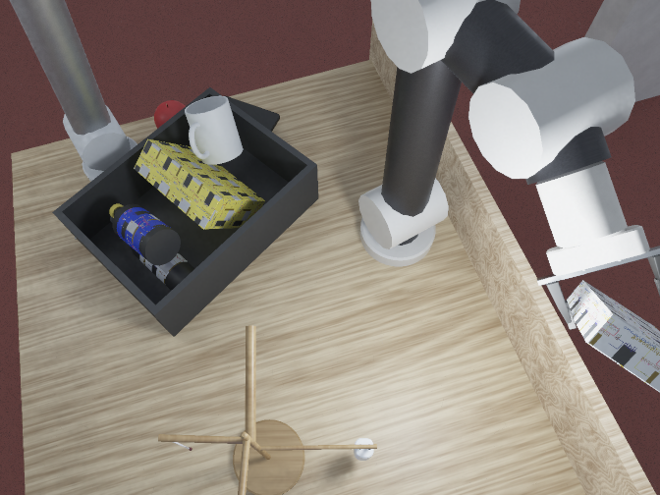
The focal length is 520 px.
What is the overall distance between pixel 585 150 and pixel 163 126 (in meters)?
0.775

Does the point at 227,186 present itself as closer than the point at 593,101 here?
No

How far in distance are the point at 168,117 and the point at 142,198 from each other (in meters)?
0.184

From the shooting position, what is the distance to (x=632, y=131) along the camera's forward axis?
85.65 inches

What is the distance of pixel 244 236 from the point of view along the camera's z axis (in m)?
0.926

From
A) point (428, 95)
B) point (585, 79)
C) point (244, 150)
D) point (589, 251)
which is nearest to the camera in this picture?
point (585, 79)

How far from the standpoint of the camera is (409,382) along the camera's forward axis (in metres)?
0.920

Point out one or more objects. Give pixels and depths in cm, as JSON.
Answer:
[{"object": "mug", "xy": [213, 131], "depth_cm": 96.5}, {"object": "bottle", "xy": [145, 233], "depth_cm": 87.4}, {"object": "box", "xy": [634, 345], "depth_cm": 49.9}]

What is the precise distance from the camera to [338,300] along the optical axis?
0.988 m

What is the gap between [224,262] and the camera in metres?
0.929

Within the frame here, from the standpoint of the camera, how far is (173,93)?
228.8 cm

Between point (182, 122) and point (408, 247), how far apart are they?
518 millimetres

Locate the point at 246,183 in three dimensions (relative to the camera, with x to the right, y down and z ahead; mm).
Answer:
(-179, -137, 1103)

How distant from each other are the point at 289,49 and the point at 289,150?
1585mm

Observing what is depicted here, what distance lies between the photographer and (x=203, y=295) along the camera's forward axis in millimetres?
944

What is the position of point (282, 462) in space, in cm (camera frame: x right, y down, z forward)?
(-7.8, 34.8, 84.7)

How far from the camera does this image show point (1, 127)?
2.212m

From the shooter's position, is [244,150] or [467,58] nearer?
[467,58]
